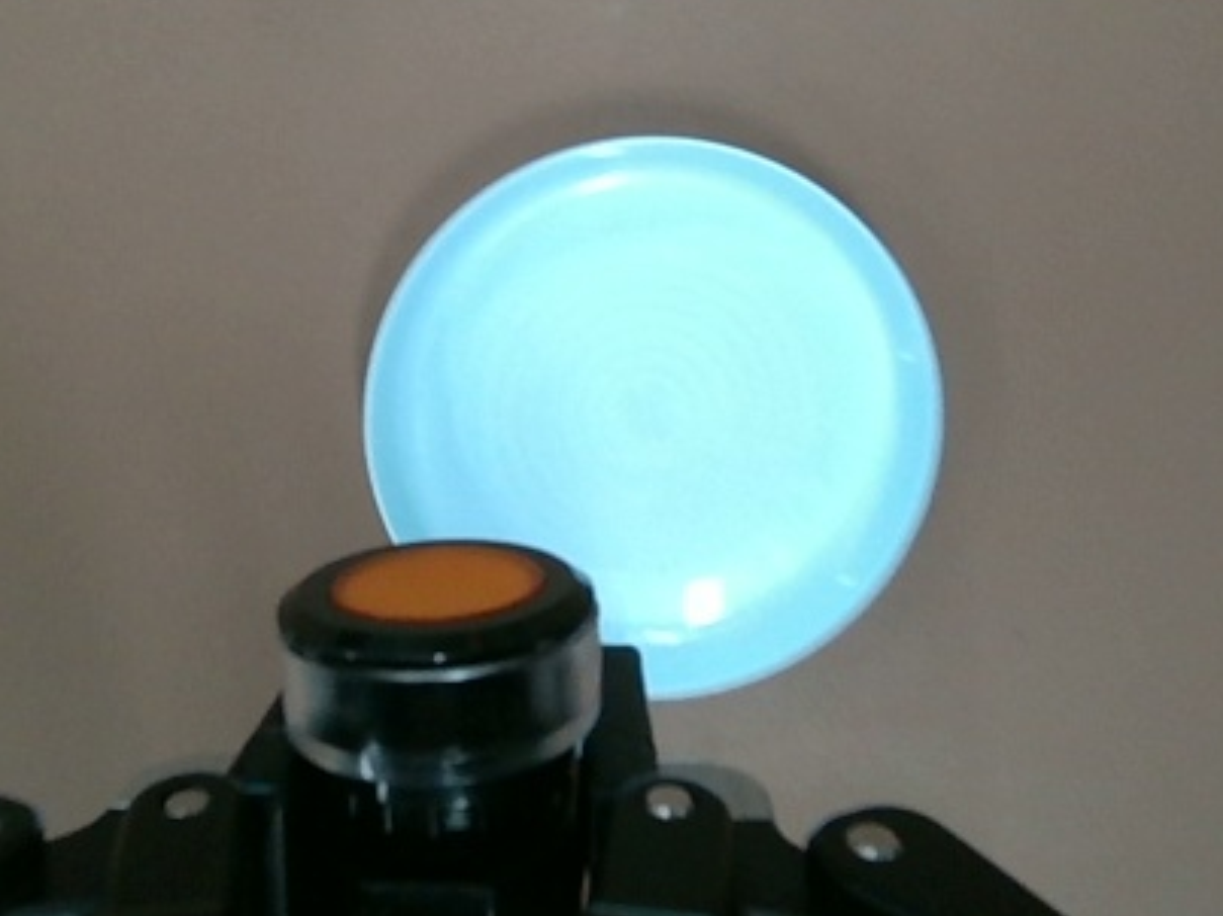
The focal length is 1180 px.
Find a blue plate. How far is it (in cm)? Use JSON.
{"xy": [657, 371], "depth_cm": 39.4}
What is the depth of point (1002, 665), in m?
0.416
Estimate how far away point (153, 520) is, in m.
0.403
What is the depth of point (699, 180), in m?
0.380
